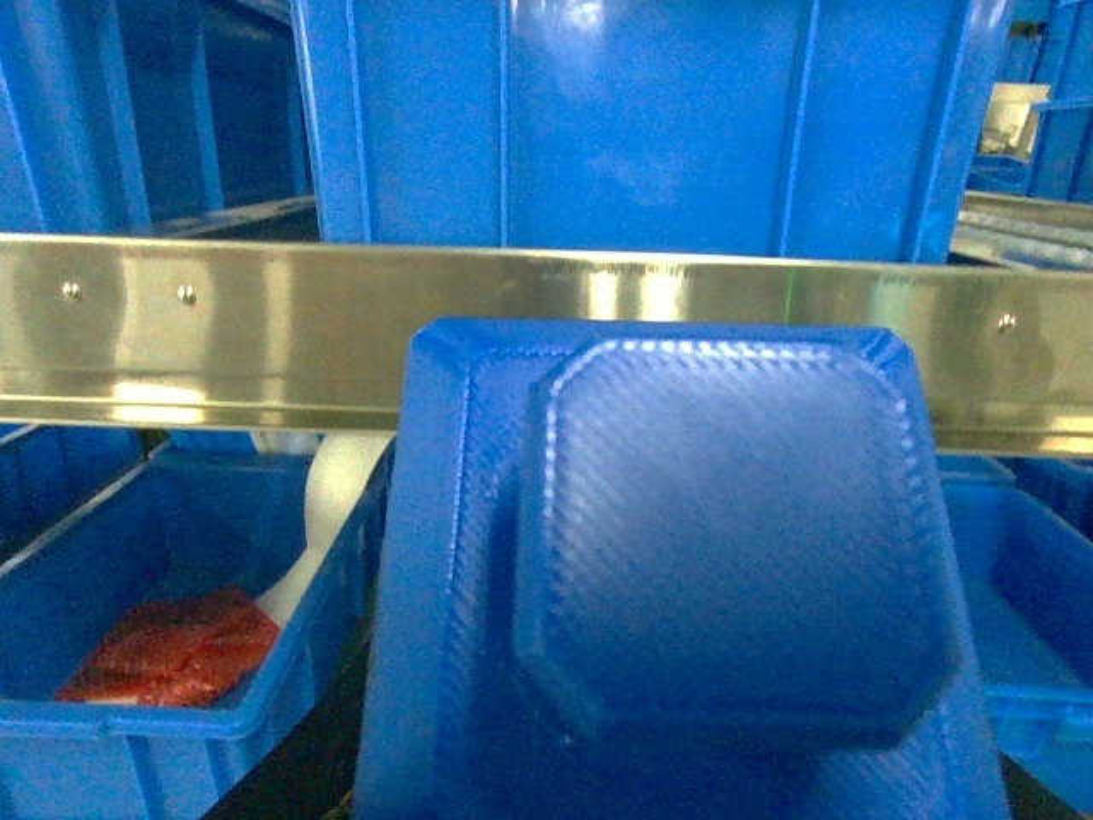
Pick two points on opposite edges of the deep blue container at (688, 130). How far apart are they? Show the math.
Real span ≈ 31.2 cm
Edge pixels: (309, 130), (979, 130)
Span in pixels = 979 − 309 = 670 px
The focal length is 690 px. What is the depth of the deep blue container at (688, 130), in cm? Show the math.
Distance from the camera = focal length × real span / span in pixels = 690 × 31.2 / 670 = 32.1 cm
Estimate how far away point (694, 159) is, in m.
0.33
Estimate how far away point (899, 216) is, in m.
0.34
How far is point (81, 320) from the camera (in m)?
0.32
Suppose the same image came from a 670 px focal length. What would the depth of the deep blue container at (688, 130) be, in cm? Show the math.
Distance from the camera = focal length × real span / span in pixels = 670 × 31.2 / 670 = 31.2 cm
